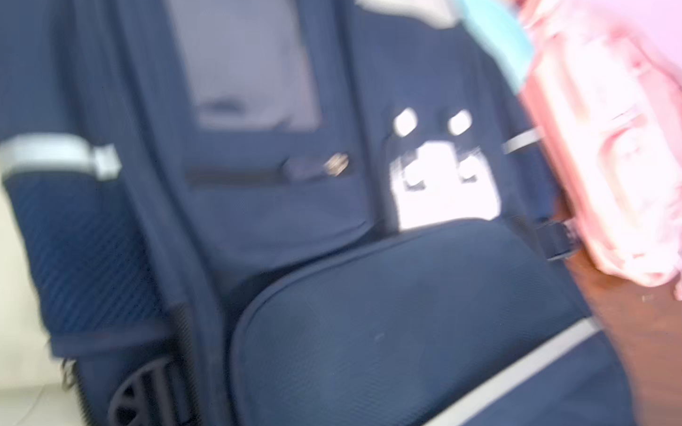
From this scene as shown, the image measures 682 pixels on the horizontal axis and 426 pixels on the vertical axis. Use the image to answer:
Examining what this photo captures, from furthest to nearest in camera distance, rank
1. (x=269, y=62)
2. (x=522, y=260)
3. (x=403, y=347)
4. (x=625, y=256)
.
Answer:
(x=625, y=256), (x=522, y=260), (x=269, y=62), (x=403, y=347)

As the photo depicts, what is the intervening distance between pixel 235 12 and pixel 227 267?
14.5 cm

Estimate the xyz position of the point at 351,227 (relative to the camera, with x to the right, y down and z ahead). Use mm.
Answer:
(5, 9, 188)

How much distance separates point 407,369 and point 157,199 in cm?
14.5

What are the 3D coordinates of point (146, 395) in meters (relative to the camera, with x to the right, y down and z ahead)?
(-0.084, 0.073, 0.120)

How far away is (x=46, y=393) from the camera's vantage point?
0.435 ft

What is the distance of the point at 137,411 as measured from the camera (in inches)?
4.60

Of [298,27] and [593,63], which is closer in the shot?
[298,27]

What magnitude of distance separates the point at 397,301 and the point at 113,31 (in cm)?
19.0

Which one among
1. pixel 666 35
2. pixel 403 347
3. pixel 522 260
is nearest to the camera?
pixel 403 347

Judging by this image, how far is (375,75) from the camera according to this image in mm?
228

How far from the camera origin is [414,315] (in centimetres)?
17.5

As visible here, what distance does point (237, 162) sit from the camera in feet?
0.531

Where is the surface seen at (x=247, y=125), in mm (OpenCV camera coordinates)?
(-52, -44, 173)

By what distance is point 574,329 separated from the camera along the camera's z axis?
21.9 centimetres

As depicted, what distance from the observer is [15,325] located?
5.12 inches

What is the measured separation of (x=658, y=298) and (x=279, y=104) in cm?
60.1

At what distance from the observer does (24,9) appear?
5.40 inches

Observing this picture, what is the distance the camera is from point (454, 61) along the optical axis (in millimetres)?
291

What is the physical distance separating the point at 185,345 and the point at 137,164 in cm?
8.0

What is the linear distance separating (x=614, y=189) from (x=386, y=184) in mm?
324

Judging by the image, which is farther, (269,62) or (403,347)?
(269,62)
